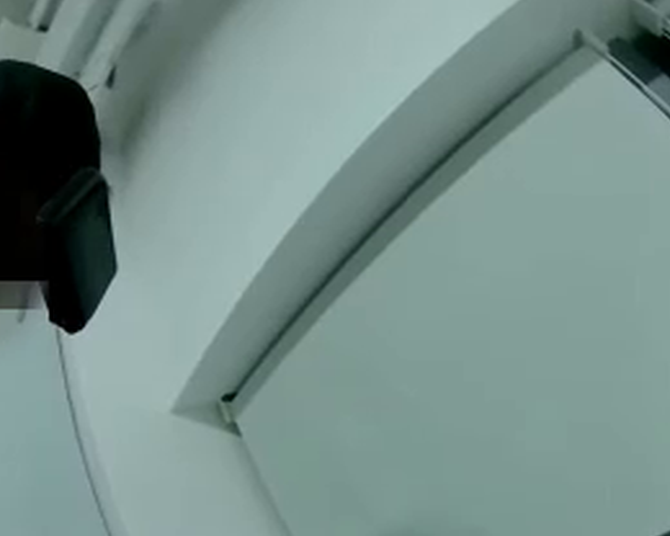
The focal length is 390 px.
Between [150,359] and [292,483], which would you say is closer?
[292,483]

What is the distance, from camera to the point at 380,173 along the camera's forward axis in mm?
748

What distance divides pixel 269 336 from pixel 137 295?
0.50m

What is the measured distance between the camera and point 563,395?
1.592 feet

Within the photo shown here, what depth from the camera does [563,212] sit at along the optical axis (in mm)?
545

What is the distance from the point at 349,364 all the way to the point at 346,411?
0.10 m

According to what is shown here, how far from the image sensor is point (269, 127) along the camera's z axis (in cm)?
87.1

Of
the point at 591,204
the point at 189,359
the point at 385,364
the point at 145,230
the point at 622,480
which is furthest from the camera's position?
the point at 145,230

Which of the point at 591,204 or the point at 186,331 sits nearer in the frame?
the point at 591,204

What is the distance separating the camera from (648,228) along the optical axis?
1.480 ft

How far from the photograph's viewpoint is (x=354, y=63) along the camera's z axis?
737mm

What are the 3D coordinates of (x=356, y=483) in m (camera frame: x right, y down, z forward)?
(0.022, 0.429, 0.726)

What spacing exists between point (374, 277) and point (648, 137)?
52.7cm

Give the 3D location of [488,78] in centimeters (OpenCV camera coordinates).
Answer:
(23.6, -34.1, 65.2)

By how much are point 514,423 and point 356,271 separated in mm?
426

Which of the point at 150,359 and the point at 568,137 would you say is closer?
the point at 568,137

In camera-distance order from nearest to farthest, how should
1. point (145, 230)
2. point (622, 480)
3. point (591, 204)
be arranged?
point (622, 480)
point (591, 204)
point (145, 230)

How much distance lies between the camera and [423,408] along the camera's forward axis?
64.9cm

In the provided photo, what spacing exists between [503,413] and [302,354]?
46.6cm

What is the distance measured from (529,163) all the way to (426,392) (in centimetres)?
43.0

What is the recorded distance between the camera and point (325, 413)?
2.639 ft

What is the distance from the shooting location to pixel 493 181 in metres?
0.64

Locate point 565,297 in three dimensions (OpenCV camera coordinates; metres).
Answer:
(0.335, 0.028, 0.515)
